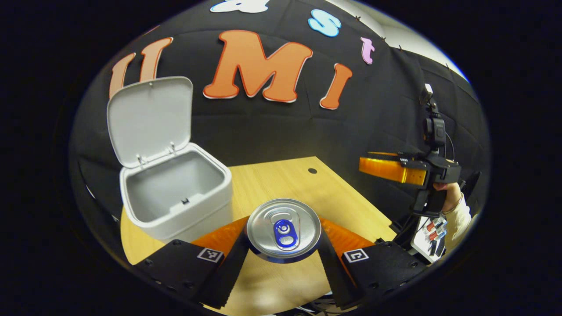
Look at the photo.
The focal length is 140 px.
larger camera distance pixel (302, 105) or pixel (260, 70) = pixel (302, 105)
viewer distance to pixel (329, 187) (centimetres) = 50
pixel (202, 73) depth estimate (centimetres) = 30
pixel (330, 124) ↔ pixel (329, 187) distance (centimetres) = 43
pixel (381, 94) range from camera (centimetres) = 60
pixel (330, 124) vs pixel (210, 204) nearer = pixel (210, 204)
